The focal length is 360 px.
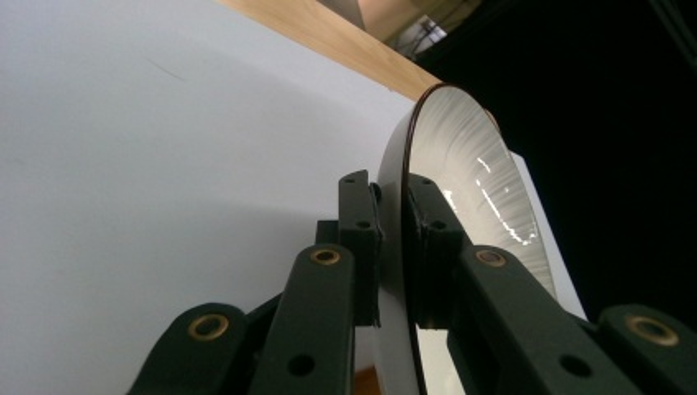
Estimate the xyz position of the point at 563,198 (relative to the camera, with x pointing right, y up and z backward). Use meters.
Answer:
(0.637, -0.002, -1.055)

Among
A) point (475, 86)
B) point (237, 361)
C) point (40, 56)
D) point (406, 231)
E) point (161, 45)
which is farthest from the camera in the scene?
point (475, 86)

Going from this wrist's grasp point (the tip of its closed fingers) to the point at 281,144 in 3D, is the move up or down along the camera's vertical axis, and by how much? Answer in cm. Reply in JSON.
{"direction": "up", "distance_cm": 3.5}

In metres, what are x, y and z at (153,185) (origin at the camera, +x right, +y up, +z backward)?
(-0.086, 0.006, -0.157)

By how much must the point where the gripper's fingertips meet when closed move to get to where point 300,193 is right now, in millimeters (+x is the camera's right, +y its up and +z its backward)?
(-39, 5, -104)

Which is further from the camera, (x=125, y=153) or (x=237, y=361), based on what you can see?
(x=125, y=153)

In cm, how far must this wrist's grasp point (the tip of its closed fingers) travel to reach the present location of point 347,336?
6.1

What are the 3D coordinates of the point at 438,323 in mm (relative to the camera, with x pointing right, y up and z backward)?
(21, -30, -84)

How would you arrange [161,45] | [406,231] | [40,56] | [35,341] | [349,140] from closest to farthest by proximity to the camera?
[406,231]
[35,341]
[40,56]
[161,45]
[349,140]

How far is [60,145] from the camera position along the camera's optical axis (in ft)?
0.450

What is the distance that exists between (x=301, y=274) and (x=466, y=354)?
0.037 meters

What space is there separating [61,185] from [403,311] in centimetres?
13.4

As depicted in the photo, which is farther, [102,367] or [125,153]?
[125,153]

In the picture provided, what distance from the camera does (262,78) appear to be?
8.91 inches

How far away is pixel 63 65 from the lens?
0.489ft

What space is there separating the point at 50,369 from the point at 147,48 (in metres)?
0.147

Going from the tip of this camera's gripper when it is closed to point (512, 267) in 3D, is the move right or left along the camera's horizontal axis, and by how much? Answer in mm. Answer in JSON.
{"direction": "right", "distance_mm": 23}

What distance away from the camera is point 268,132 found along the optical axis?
0.702 ft

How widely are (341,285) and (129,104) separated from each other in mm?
150

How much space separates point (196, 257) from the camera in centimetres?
15.8

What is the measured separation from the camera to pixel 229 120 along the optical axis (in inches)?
7.73

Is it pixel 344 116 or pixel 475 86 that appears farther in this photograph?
pixel 475 86

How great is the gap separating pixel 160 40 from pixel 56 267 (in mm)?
125

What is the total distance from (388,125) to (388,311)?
0.257 meters

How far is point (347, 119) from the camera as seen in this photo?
281 mm

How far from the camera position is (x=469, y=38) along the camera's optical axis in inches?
51.10

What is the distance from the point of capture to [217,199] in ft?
0.576
